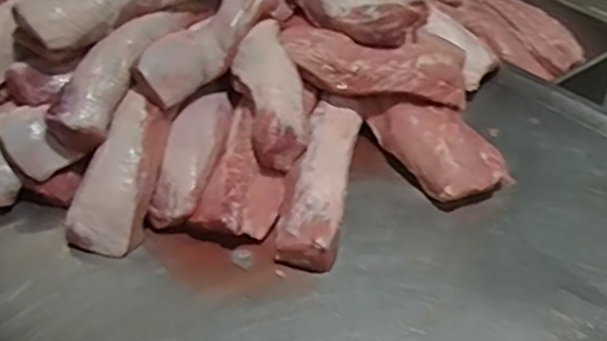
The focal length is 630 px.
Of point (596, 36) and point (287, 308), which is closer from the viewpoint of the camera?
point (287, 308)

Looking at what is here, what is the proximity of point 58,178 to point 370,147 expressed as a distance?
0.53 metres

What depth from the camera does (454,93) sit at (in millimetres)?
1128

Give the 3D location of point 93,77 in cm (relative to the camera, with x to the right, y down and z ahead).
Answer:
(-34.2, -15.2, 102.6)

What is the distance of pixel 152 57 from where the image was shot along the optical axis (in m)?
1.04

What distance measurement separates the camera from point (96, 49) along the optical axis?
42.00 inches

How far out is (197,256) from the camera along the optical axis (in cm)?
94.6

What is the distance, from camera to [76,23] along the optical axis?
105.2 cm

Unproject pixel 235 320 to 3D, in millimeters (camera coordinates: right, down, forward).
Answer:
(-91, 201, 856)

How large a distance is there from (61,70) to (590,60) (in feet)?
4.14

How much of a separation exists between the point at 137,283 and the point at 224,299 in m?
0.13

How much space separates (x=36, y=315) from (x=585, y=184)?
2.846 ft

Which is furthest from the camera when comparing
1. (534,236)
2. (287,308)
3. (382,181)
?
(382,181)

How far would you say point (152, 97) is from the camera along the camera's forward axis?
1.01 metres

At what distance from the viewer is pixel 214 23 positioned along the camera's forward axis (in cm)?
115.6

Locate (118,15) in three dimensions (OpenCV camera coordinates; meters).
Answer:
(-0.318, -0.266, 1.075)

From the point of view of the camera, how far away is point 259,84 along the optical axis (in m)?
1.06

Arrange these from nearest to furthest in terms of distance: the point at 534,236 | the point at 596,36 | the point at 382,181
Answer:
1. the point at 534,236
2. the point at 382,181
3. the point at 596,36

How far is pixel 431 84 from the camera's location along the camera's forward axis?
1132 millimetres

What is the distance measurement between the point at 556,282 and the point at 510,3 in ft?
3.54

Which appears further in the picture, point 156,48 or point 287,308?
point 156,48

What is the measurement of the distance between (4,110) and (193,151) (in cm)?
33.1

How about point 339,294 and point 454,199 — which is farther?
point 454,199
